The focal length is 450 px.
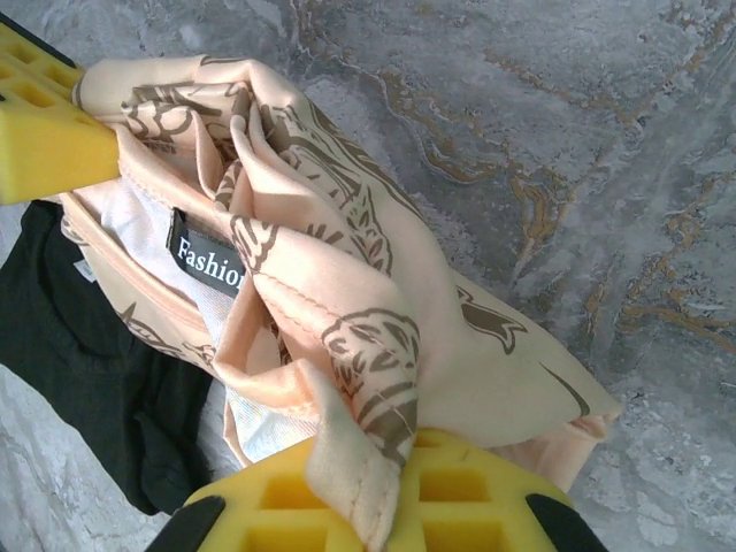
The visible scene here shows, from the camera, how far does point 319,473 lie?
0.202 ft

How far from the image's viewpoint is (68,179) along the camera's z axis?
0.151m

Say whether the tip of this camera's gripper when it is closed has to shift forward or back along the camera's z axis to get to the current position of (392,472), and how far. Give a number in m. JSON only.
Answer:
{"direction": "back", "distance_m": 0.028}

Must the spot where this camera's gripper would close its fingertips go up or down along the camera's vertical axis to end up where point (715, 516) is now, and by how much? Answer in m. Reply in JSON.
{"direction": "down", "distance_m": 0.042}

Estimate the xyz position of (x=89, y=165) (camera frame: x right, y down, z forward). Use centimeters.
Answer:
(-9.6, -3.8, 15.3)

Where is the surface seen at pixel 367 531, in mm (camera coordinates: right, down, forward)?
(0, 33, 57)

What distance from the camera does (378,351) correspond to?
2.98 inches

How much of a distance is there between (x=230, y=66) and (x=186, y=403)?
202 millimetres

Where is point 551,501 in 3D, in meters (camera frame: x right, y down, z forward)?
(0.025, 0.031, 0.061)

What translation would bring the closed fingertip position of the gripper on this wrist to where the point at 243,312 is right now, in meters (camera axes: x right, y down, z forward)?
(-0.028, -0.028, 0.002)

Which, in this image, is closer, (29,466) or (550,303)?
(550,303)

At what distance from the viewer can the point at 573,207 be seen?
0.178m

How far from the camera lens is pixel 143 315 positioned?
6.86 inches

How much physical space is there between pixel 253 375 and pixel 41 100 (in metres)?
0.128

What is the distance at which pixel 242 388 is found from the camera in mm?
88

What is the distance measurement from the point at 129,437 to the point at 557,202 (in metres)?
0.274

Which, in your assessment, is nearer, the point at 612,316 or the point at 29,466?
the point at 612,316

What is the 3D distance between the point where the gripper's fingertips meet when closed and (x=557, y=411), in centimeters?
4.7

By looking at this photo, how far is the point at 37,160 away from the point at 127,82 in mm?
38

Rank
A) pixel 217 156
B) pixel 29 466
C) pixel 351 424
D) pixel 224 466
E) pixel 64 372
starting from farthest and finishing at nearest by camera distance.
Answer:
1. pixel 29 466
2. pixel 64 372
3. pixel 224 466
4. pixel 217 156
5. pixel 351 424

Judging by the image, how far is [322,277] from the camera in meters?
0.085

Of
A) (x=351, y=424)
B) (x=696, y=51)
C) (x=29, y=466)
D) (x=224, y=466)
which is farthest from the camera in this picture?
(x=29, y=466)

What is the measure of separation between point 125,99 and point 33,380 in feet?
1.032

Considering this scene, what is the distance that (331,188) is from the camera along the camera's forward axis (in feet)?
0.362

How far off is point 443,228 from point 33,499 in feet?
1.362

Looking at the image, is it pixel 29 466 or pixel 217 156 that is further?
pixel 29 466

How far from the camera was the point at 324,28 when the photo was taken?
0.260 metres
